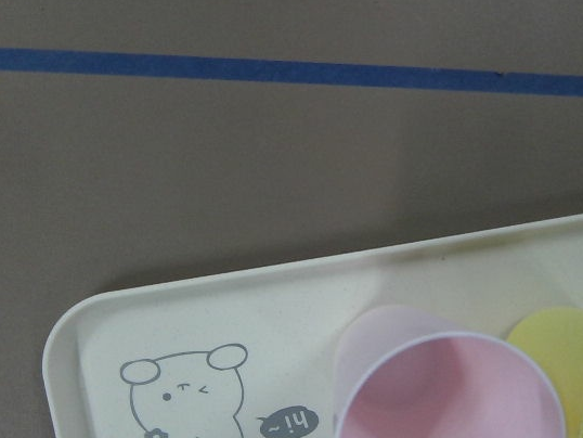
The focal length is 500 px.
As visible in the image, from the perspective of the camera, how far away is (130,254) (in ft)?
0.77

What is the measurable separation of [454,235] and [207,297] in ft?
0.39

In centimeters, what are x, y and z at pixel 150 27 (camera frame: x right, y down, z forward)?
(-6.3, -8.6, 23.0)

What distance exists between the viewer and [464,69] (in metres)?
0.24

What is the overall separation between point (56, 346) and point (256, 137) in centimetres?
13.0

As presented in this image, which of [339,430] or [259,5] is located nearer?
[339,430]

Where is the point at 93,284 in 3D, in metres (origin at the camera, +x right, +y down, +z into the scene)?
(-0.091, 0.030, 0.235)

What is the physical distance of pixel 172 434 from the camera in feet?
0.78

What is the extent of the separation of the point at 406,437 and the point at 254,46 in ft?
0.62

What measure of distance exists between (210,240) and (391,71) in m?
0.12

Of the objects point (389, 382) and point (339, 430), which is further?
point (389, 382)

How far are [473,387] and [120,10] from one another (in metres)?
0.23

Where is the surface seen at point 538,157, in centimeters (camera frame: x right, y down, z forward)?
(11.9, -3.0, 24.0)

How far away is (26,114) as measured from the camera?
23.0 cm

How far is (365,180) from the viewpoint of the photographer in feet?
0.78

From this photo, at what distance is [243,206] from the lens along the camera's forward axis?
236mm

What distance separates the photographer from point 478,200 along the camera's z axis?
240mm

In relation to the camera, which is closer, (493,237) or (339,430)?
(339,430)

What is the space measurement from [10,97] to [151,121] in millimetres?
62

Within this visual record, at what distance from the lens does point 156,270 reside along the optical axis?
0.773 ft

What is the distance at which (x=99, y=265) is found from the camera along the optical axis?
0.23 m
